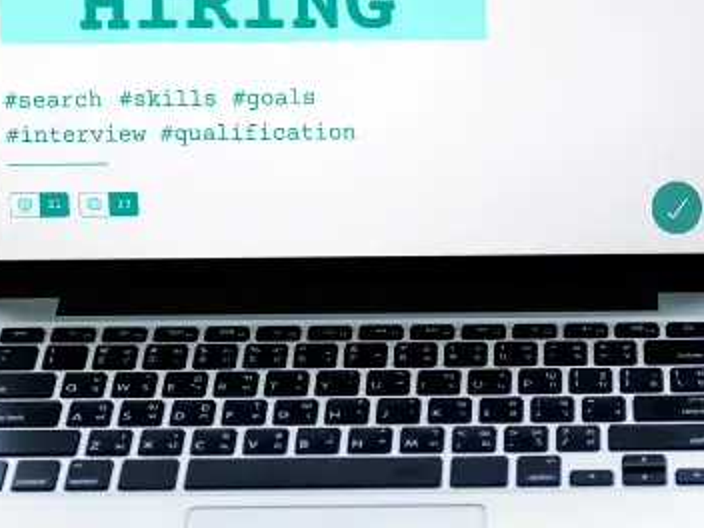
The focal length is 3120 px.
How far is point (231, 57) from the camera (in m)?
1.218
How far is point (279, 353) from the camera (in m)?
1.199
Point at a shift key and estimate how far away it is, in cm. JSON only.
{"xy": [663, 437], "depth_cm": 115.2}
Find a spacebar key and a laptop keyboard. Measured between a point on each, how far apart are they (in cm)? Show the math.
Spacebar key: pixel (315, 473), depth: about 114.1 cm
Laptop keyboard: pixel (349, 405), depth: about 117.0 cm
Offset in the image plane: about 2.4 cm
Depth offset = 117.0 - 114.1 = 2.9 cm
Distance = sqrt(offset in the image plane^2 + depth offset^2) = sqrt(2.4^2 + 2.9^2) = 3.8 cm
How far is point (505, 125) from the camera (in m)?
1.219
